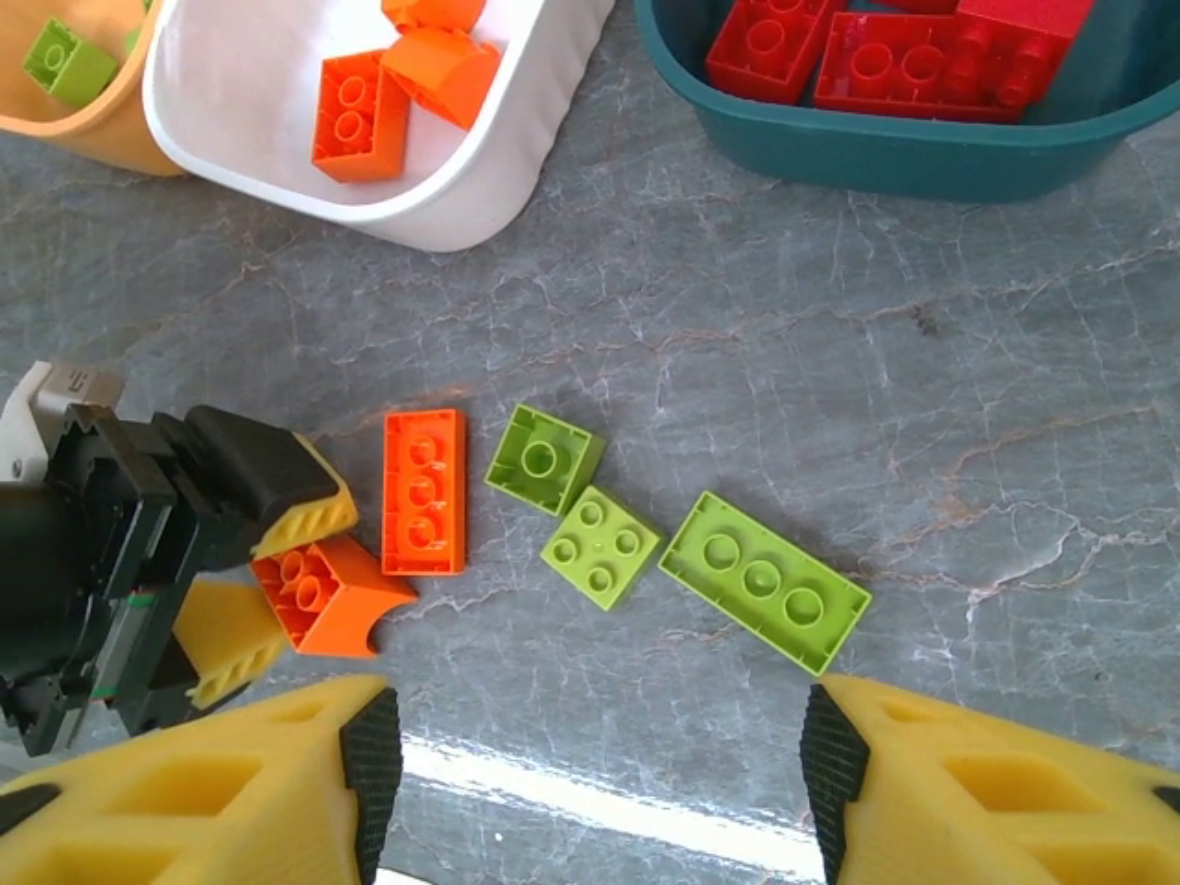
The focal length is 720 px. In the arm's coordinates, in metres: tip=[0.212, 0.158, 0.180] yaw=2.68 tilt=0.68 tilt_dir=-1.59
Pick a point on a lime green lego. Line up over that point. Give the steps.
Lime green lego: at (727, 557)
Going straight down, the gripper lands at: (752, 607)
Gap right in the image ≈ -0.008 m
Gap up in the image ≈ 0.016 m
Image right, in the arm's axes = (cos(yaw), sin(yaw)) = (cos(2.68), sin(2.68)) = (-0.895, 0.445)
Image up, in the arm's axes = (-sin(yaw), cos(yaw)) = (-0.445, -0.895)
Move = gap right × image right + gap up × image up = -0.008 × (-0.895, 0.445) + 0.016 × (-0.445, -0.895) = (0.000, -0.018) m
Goal = tip + move = (0.212, 0.158) + (0.000, -0.018) = (0.212, 0.140) m
Length of the move = √(0.000² + (-0.018)²) = 0.018 m
Already lined up (within 0.02 m)? 0.018 < 0.02, so yes
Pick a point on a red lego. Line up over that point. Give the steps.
Red lego: at (767, 47)
Going straight down, the gripper lands at: (752, 607)
Gap right in the image ≈ 0.014 m
Gap up in the image ≈ 0.197 m
Image right, in the arm's axes = (cos(yaw), sin(yaw)) = (cos(2.68), sin(2.68)) = (-0.895, 0.445)
Image up, in the arm's axes = (-sin(yaw), cos(yaw)) = (-0.445, -0.895)
Move = gap right × image right + gap up × image up = 0.014 × (-0.895, 0.445) + 0.197 × (-0.445, -0.895) = (-0.100, -0.170) m
Goal = tip + move = (0.212, 0.158) + (-0.100, -0.170) = (0.112, -0.012) m
Length of the move = √((-0.100)² + (-0.170)²) = 0.197 m
Already lined up (within 0.02 m)? 0.197 ≥ 0.02, so no
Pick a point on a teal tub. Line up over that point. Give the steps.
Teal tub: at (1116, 87)
Going straight down, the gripper lands at: (752, 607)
Gap right in the image ≈ 0.121 m
Gap up in the image ≈ 0.166 m
Image right, in the arm's axes = (cos(yaw), sin(yaw)) = (cos(2.68), sin(2.68)) = (-0.895, 0.445)
Image up, in the arm's axes = (-sin(yaw), cos(yaw)) = (-0.445, -0.895)
Move = gap right × image right + gap up × image up = 0.121 × (-0.895, 0.445) + 0.166 × (-0.445, -0.895) = (-0.182, -0.095) m
Goal = tip + move = (0.212, 0.158) + (-0.182, -0.095) = (0.030, 0.063) m
Length of the move = √((-0.182)² + (-0.095)²) = 0.205 m
Already lined up (within 0.02 m)? 0.205 ≥ 0.02, so no
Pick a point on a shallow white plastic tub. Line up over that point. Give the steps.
Shallow white plastic tub: at (231, 78)
Going straight down, the gripper lands at: (752, 607)
Gap right in the image ≈ -0.211 m
Gap up in the image ≈ 0.221 m
Image right, in the arm's axes = (cos(yaw), sin(yaw)) = (cos(2.68), sin(2.68)) = (-0.895, 0.445)
Image up, in the arm's axes = (-sin(yaw), cos(yaw)) = (-0.445, -0.895)
Move = gap right × image right + gap up × image up = -0.211 × (-0.895, 0.445) + 0.221 × (-0.445, -0.895) = (0.090, -0.292) m
Goal = tip + move = (0.212, 0.158) + (0.090, -0.292) = (0.302, -0.134) m
Length of the move = √(0.090² + (-0.292)²) = 0.306 m
Already lined up (within 0.02 m)? 0.306 ≥ 0.02, so no
